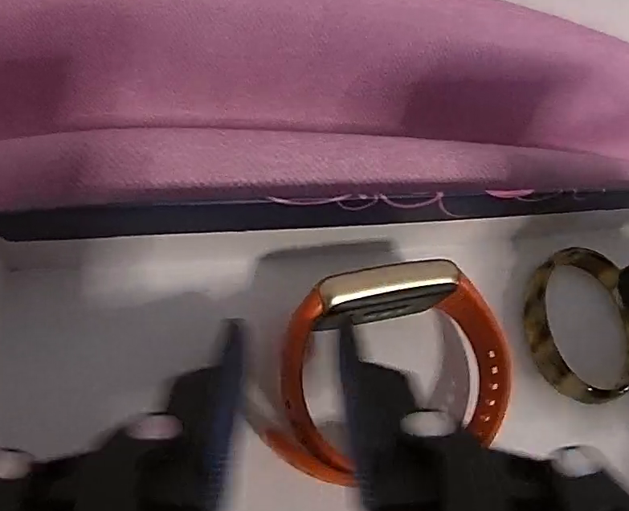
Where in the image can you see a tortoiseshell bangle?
(541, 331)

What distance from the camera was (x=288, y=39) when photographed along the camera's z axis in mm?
173

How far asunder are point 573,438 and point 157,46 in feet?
0.678

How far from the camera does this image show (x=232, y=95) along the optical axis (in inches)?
7.30

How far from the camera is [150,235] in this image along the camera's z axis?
0.414ft

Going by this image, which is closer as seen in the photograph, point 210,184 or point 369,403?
point 369,403

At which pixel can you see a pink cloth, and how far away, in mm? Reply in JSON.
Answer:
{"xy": [45, 73], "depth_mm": 158}

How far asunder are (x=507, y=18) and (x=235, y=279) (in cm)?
16.3

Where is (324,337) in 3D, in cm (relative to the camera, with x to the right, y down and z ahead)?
(0.3, 2.4, 14.2)

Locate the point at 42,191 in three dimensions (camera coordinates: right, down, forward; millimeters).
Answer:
(-80, -17, 130)

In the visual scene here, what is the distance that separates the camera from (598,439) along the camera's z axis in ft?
0.500

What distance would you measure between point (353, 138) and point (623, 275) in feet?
0.369

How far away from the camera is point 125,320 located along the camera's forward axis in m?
0.130

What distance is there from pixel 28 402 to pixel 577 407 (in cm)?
17.6

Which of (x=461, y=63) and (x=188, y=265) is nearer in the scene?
(x=188, y=265)

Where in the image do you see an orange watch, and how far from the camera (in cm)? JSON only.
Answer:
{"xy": [484, 353], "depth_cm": 14.3}

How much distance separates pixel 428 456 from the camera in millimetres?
71

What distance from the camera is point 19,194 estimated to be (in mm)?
129

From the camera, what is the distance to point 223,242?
0.445 ft

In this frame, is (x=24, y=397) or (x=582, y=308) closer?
(x=24, y=397)
